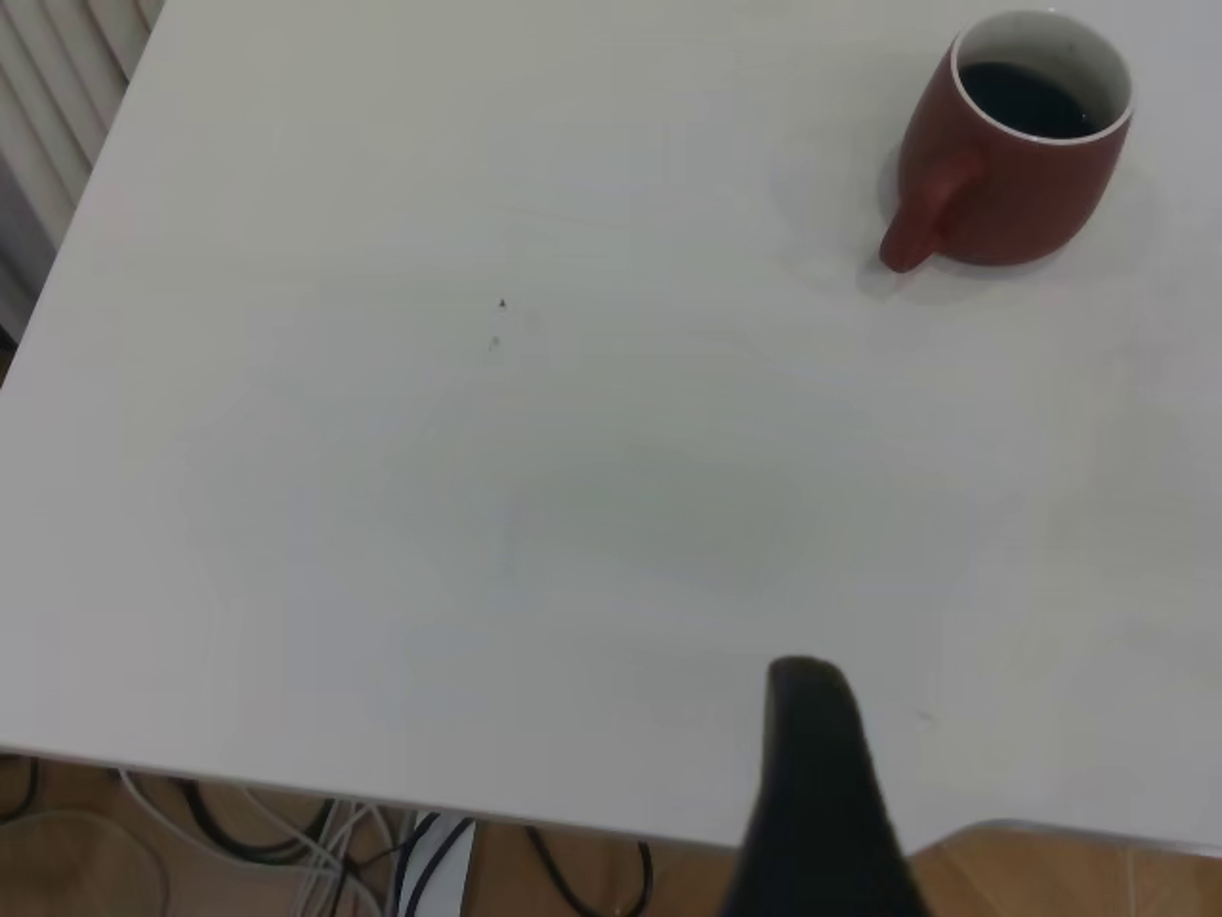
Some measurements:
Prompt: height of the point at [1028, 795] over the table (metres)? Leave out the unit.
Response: 0.000

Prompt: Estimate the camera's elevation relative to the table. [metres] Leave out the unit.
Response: 0.472

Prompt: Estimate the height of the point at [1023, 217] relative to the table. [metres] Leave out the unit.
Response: 0.046

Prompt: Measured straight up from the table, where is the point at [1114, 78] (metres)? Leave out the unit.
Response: 0.079

